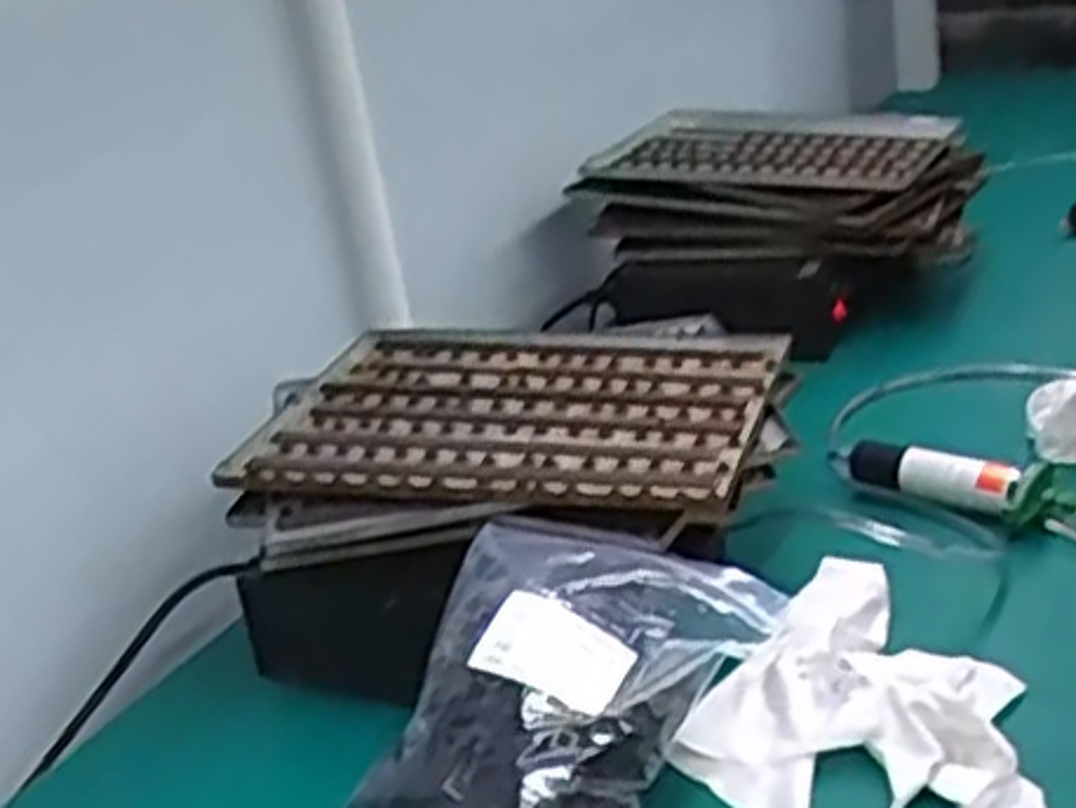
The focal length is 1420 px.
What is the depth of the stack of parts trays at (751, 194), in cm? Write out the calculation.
Edge pixels: (564, 186), (983, 184)
True span: about 32.5 cm
Span in the image = sqrt((983 - 564)^2 + (186 - 184)^2) = 419 px
Distance = focal length * true span / span in the image = 1420 * 32.5 / 419 = 110.1 cm
